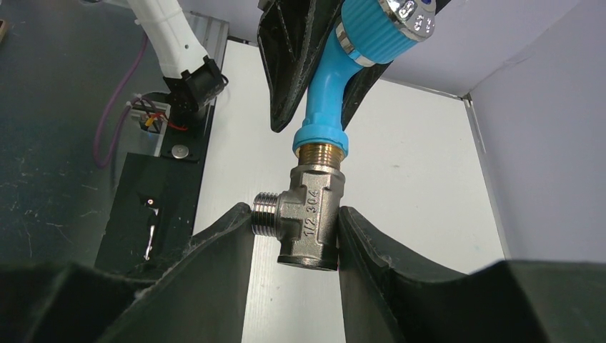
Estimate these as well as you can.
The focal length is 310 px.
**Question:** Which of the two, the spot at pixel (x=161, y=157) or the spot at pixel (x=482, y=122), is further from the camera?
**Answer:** The spot at pixel (x=482, y=122)

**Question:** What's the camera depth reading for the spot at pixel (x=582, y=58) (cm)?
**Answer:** 65.4 centimeters

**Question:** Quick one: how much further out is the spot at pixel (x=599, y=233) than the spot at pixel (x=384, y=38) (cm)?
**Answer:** 45.0 centimeters

